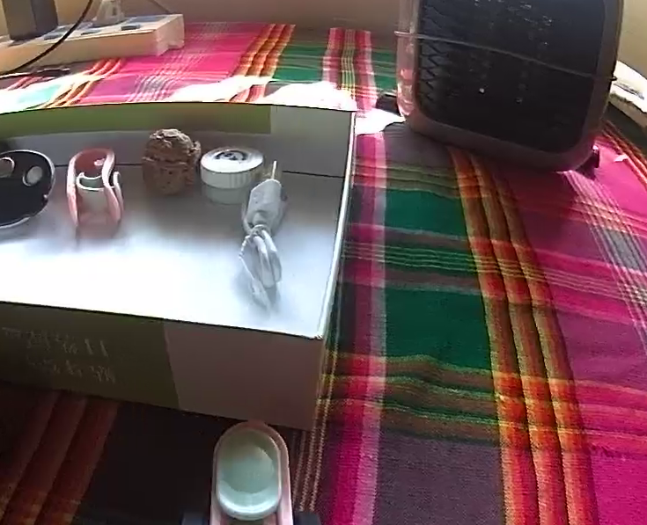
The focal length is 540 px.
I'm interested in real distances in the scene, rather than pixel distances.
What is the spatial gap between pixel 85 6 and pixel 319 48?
1.033 ft

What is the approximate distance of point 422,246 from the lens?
0.220m

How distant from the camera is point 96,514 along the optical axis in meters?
0.117

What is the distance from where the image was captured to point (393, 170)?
273 mm

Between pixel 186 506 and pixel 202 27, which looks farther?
pixel 202 27

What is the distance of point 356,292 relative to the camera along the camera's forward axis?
193 mm

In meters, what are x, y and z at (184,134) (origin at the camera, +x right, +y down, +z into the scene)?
(-0.063, -0.063, 0.249)

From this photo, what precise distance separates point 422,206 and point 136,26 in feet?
1.108

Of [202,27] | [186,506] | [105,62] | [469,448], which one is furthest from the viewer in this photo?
[202,27]

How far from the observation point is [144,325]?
124mm

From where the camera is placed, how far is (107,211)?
0.221 m

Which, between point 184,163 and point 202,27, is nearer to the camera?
point 184,163

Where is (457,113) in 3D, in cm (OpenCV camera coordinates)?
(7.3, -8.4, 28.4)

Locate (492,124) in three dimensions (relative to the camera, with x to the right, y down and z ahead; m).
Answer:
(0.092, -0.078, 0.279)

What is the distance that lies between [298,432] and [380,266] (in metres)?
0.082

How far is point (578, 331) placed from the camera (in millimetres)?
188

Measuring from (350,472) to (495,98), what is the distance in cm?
21.6

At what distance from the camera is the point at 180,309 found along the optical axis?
7.00 inches

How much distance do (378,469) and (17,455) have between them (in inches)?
4.05

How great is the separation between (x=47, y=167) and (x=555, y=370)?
224mm

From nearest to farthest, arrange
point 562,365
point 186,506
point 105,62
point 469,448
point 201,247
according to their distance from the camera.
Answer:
point 186,506, point 469,448, point 562,365, point 201,247, point 105,62

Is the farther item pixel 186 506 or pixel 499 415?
pixel 499 415

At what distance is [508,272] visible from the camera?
0.211 m
